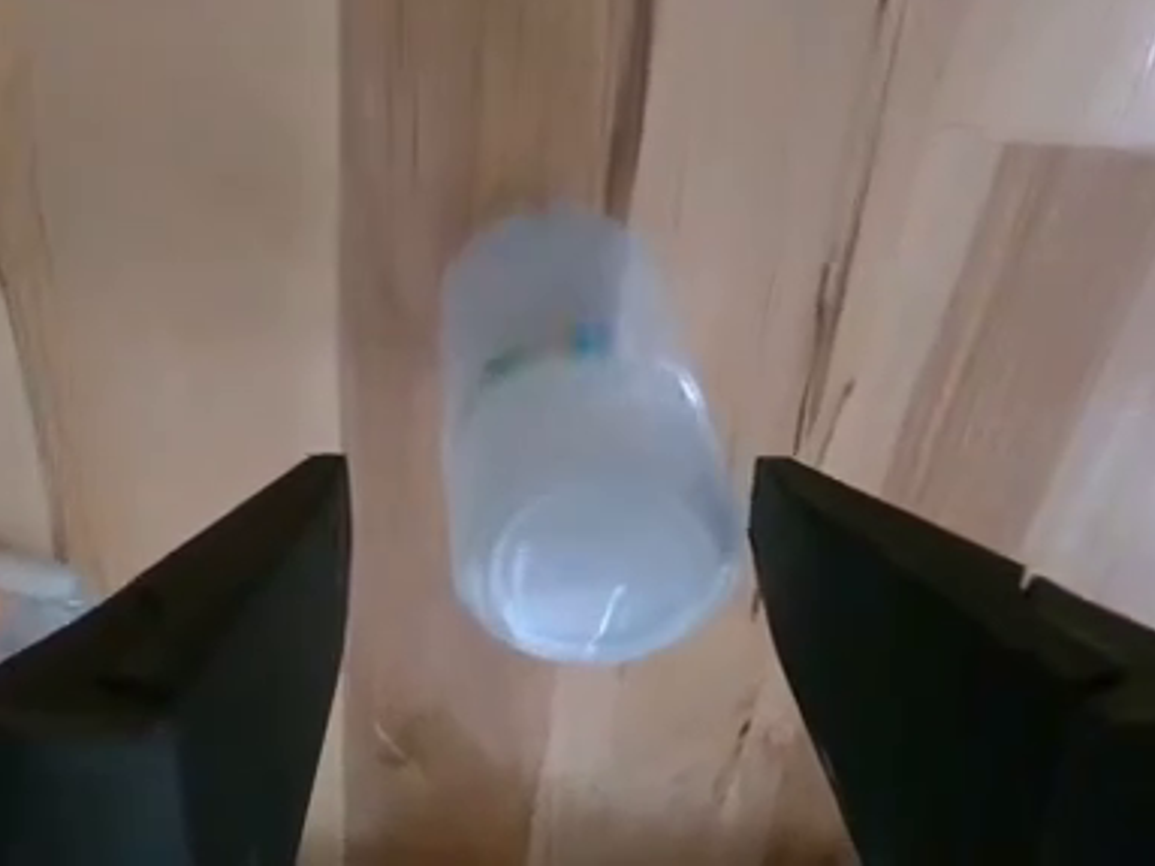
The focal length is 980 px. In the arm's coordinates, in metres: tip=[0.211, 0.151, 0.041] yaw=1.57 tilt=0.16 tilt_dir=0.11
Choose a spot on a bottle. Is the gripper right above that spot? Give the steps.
Bottle: at (592, 514)
Spot straight below the gripper: (556, 433)
Offset right in the picture ≈ 0.004 m
Offset up in the picture ≈ -0.006 m
Picture right, in the arm's axes = (cos(yaw), sin(yaw)) = (cos(1.57), sin(1.57)) = (0.001, 1.000)
Picture up, in the arm's axes = (-sin(yaw), cos(yaw)) = (-1.000, 0.001)
Move = offset right · picture right + offset up · picture up = 0.004 · (0.001, 1.000) + (-0.006) · (-1.000, 0.001) = (0.006, 0.004) m
Goal = tip + move = (0.211, 0.151) + (0.006, 0.004) = (0.217, 0.155) m
Length of the move = √(0.006² + 0.004²) = 0.007 m
Lined up (within 0.02 m)? 0.007 < 0.02, so yes
